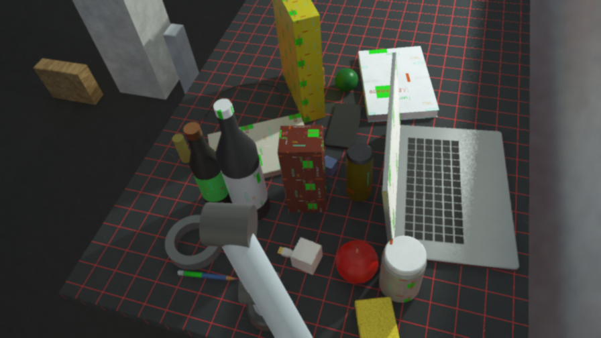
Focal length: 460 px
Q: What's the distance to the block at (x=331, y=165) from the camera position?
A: about 100.3 centimetres
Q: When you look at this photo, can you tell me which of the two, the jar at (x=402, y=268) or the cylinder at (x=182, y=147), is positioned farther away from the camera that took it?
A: the cylinder
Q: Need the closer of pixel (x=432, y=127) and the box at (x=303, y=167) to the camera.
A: the box at (x=303, y=167)
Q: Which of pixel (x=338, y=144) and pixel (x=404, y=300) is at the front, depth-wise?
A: pixel (x=404, y=300)
